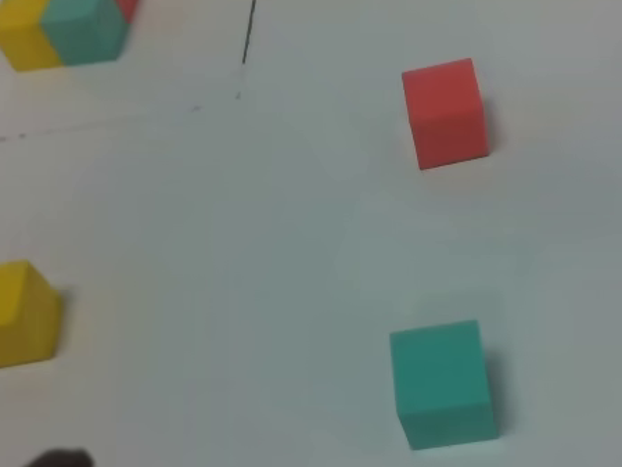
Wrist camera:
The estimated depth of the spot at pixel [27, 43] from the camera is 60.2 cm.
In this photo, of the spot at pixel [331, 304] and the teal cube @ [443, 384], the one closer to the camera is the teal cube @ [443, 384].
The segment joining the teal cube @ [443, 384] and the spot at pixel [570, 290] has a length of 9.6 cm.
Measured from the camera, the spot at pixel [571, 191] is 43.9 cm away.
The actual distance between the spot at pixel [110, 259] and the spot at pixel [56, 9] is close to 21.1 cm.
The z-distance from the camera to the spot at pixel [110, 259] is 48.2 cm.
